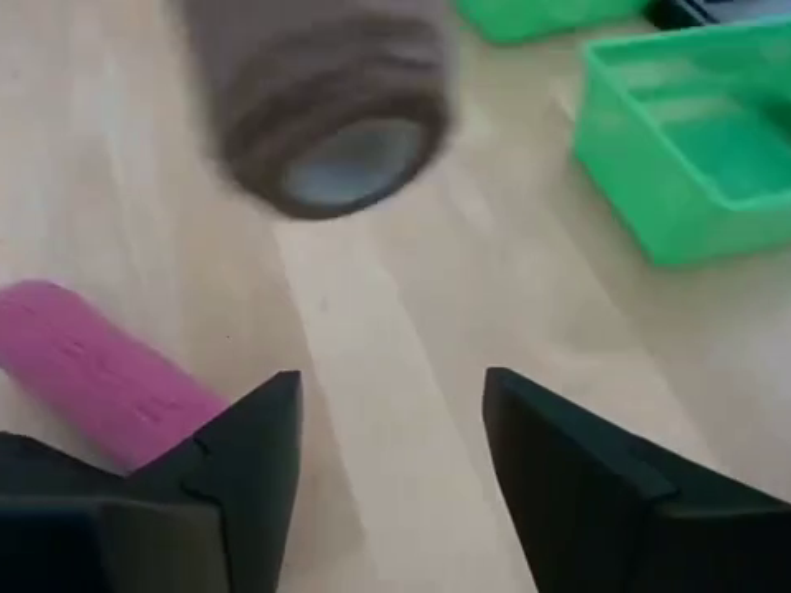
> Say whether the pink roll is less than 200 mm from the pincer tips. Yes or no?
Yes
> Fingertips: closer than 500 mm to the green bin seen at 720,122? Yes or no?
Yes
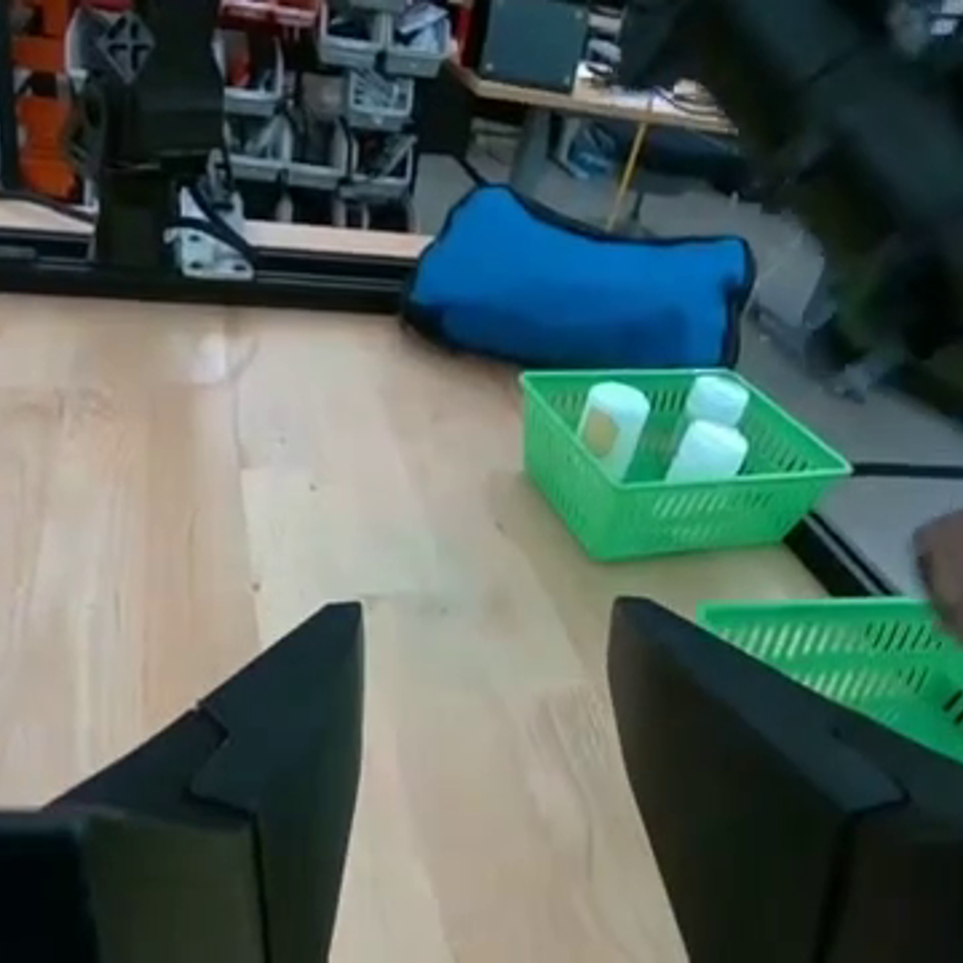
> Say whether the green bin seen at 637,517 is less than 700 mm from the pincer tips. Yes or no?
Yes
